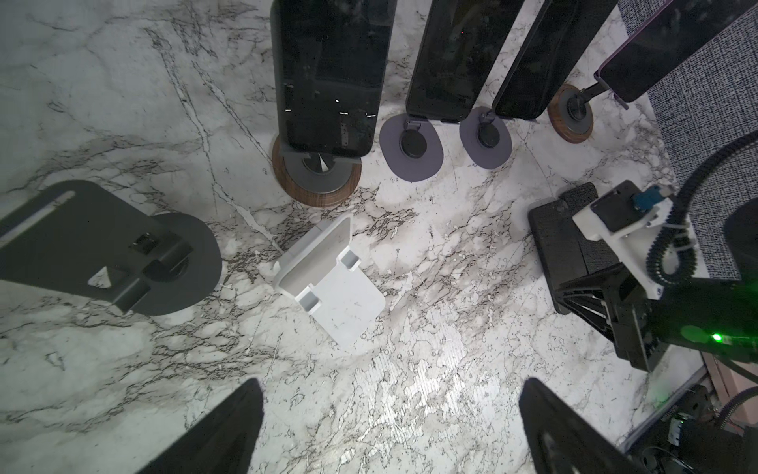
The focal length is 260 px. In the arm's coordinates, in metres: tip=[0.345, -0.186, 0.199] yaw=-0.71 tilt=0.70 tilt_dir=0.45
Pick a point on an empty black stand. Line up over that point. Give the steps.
Empty black stand: pixel (103, 242)
Where the gripper would land: (327, 328)
Gap right in the image ≈ -0.141 m
Gap up in the image ≈ 0.062 m
Image right, in the arm's axes = (cos(yaw), sin(yaw)) = (cos(-0.71), sin(-0.71)) = (0.758, -0.652)
Image up, in the arm's axes = (-sin(yaw), cos(yaw)) = (0.652, 0.758)
Move = gap right × image right + gap up × image up = -0.141 × (0.758, -0.652) + 0.062 × (0.652, 0.758) = (-0.066, 0.139) m
Goal = tip + move = (0.345, -0.186) + (-0.066, 0.139) = (0.279, -0.047) m
Distance to move = √((-0.066)² + 0.139²) = 0.154 m
Lined up before moving (within 0.02 m)? 0.154 ≥ 0.02, so no
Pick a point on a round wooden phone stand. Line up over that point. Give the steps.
Round wooden phone stand: pixel (316, 181)
Where the gripper would land: (327, 328)
Gap right in the image ≈ -0.018 m
Gap up in the image ≈ 0.142 m
Image right, in the arm's axes = (cos(yaw), sin(yaw)) = (cos(-0.71), sin(-0.71)) = (0.758, -0.652)
Image up, in the arm's axes = (-sin(yaw), cos(yaw)) = (0.652, 0.758)
Move = gap right × image right + gap up × image up = -0.018 × (0.758, -0.652) + 0.142 × (0.652, 0.758) = (0.079, 0.119) m
Goal = tip + move = (0.345, -0.186) + (0.079, 0.119) = (0.424, -0.067) m
Distance to move = √(0.079² + 0.119²) = 0.143 m
Lined up before moving (within 0.02 m)? 0.143 ≥ 0.02, so no
